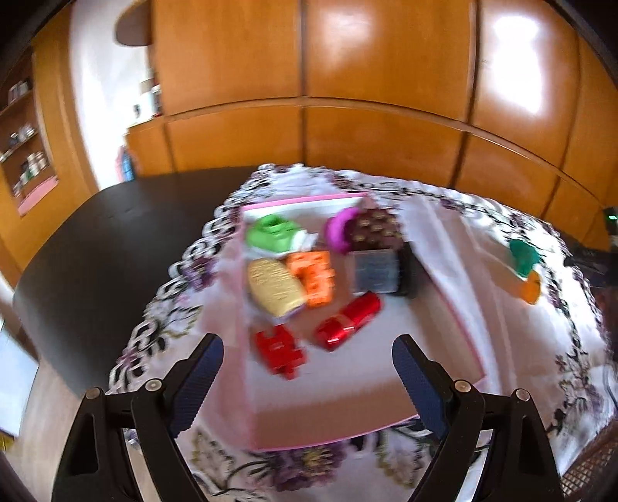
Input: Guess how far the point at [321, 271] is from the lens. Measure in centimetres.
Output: 22.9cm
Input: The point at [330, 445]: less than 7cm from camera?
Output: nope
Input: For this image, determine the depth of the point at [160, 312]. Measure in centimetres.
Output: 22.5cm
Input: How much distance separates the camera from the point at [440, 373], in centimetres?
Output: 7.4cm
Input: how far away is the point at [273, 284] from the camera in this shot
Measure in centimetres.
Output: 21.4cm
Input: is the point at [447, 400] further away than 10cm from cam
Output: nope
